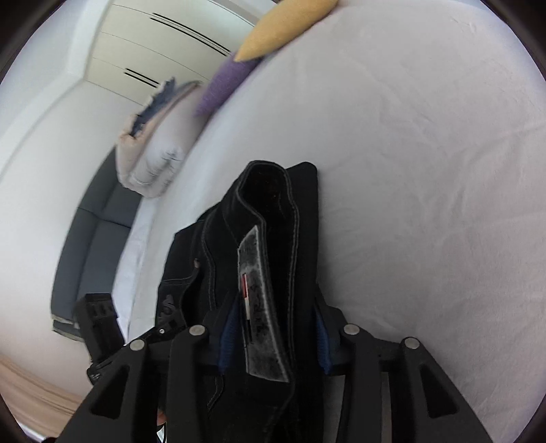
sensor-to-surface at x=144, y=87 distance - 1.8 meters
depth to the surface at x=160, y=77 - 1.7 meters
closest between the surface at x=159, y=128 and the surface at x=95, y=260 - The surface at x=159, y=128
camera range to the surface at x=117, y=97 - 1.7 meters
